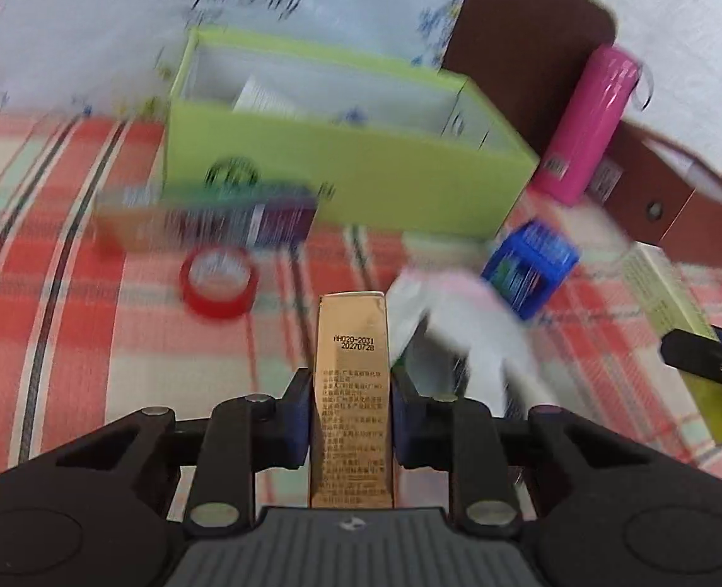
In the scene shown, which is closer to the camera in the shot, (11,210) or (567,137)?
(11,210)

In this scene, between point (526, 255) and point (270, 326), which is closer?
point (270, 326)

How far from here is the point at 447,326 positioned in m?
0.25

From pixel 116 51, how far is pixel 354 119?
0.806 feet

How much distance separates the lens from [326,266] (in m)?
0.33

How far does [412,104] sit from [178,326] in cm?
33.1

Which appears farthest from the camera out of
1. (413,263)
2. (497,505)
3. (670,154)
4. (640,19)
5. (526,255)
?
(670,154)

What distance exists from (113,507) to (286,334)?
217 millimetres

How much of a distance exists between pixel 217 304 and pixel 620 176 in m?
0.51

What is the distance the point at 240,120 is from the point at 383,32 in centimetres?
21.2

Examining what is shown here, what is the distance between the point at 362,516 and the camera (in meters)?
0.06

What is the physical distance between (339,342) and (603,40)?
1.737 feet

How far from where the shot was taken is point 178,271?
280mm

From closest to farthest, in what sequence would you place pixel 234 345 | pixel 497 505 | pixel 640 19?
pixel 497 505 → pixel 234 345 → pixel 640 19

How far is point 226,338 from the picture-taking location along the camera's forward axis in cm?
25.9

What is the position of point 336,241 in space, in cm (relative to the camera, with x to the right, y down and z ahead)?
(-1.8, -3.8, 34.7)

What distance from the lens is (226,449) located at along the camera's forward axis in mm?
80

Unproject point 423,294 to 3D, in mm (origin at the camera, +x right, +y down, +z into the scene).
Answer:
(37, 1, 276)

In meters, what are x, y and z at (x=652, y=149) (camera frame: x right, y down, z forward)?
(0.354, -0.168, 0.468)

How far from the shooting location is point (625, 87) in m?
0.43

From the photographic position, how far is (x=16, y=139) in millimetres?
311

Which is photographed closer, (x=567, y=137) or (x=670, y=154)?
(x=567, y=137)

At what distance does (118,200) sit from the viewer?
24.9 cm
